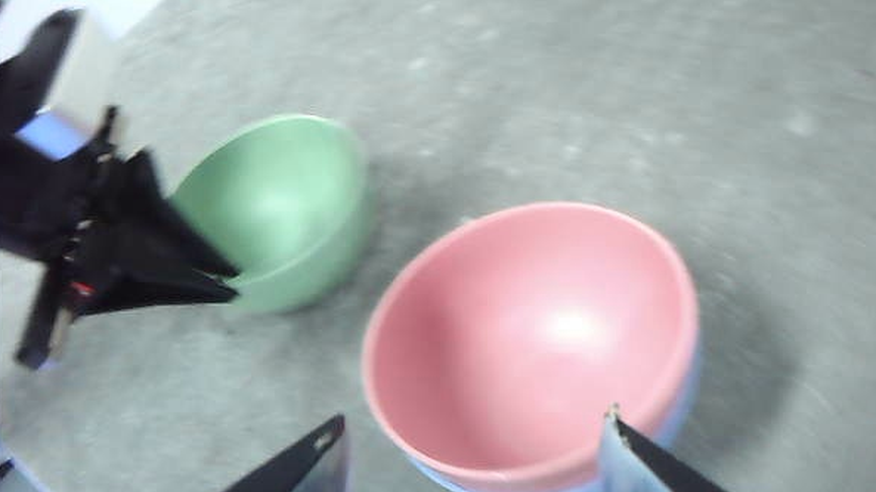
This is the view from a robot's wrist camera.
Q1. Say whether the green bowl near (279, 210) is left of the gripper.
[A] Yes
[B] No
A1. A

Q2. I'm aiming for the red bowl near (538, 336): left or right from here?
[A] left
[B] right
A2. B

Q3. Estimate how far from the lens the green bowl near (279, 210) is.
[A] 0.325 m
[B] 0.206 m
[C] 0.512 m
A3. C

Q4. Distance the end effector must still advance to draw level with the red bowl near (538, 336)?
[A] 0.491 m
[B] 0.223 m
[C] 0.101 m
A4. B

